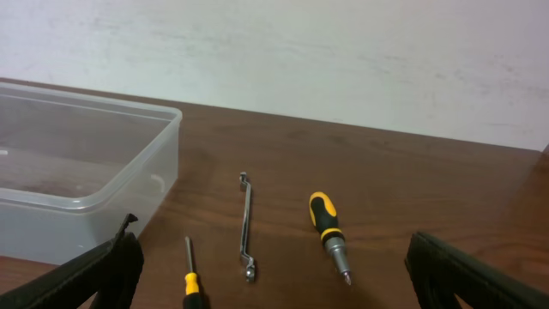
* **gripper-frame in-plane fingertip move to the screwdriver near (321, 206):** Right: 0.058 m, down: 0.125 m.
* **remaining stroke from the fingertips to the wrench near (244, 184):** 0.267 m.
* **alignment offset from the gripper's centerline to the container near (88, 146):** Left: 0.248 m, down: 0.075 m.
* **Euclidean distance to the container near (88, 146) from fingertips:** 0.373 m.
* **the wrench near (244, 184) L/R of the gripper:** Left.
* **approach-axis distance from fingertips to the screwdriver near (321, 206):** 0.206 m.
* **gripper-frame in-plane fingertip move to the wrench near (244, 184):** Left: 0.040 m, down: 0.133 m.
